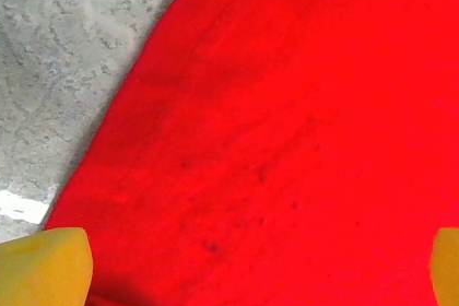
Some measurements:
Q: Determine the axial distance between the fingertips and the red cloth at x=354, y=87. Measure in cm.
A: 8.3
Q: Tell me how to nudge the arm so it's aiming right at the red cloth. Measure in cm. Count right and up as positive.
A: (+3.7, +0.1)
